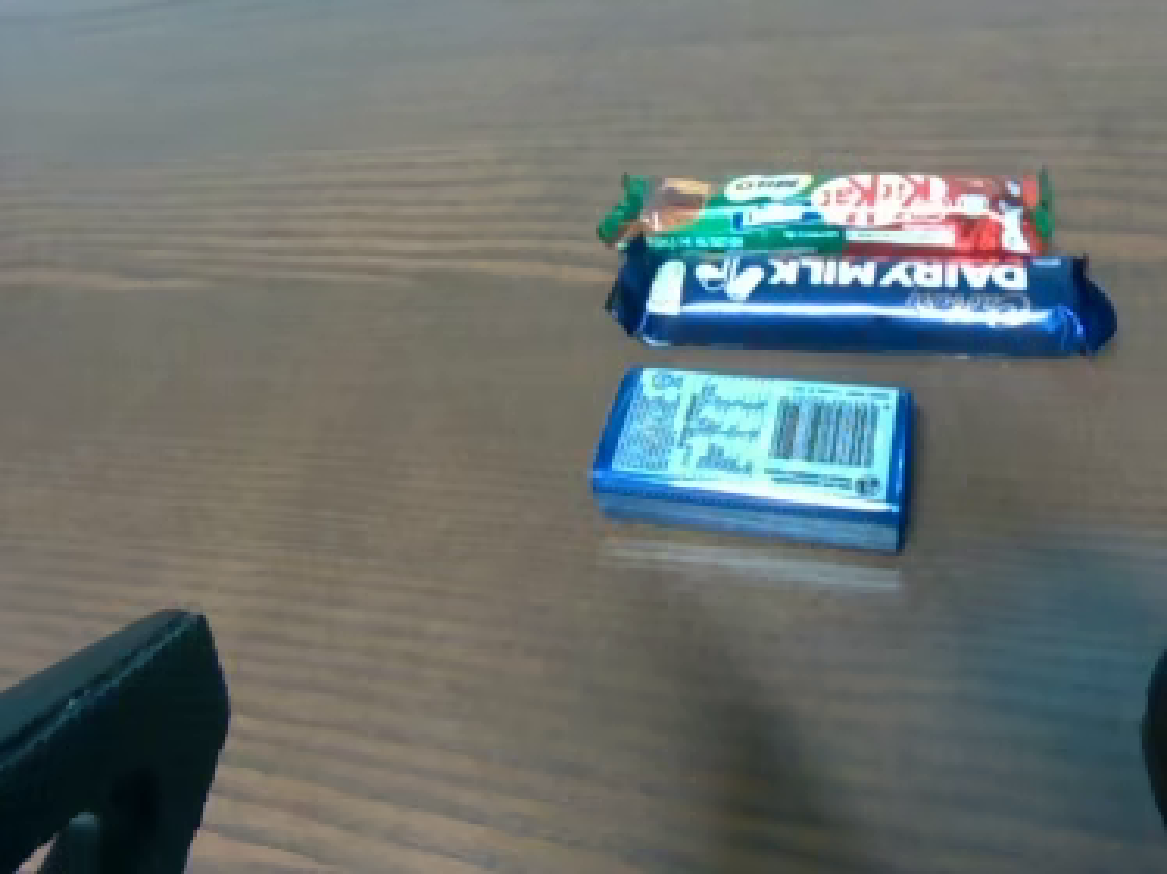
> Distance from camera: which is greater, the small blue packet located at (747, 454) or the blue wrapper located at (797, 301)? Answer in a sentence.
Of the pair the small blue packet located at (747, 454) and the blue wrapper located at (797, 301), the one farther out is the blue wrapper.
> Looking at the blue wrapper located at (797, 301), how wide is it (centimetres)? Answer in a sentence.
In reality, the blue wrapper located at (797, 301) is 2.6 centimetres wide.
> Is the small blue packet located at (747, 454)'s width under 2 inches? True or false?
True
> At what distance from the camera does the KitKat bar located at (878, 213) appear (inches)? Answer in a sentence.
Relative to the camera, the KitKat bar located at (878, 213) sits at a depth of 12.2 inches.
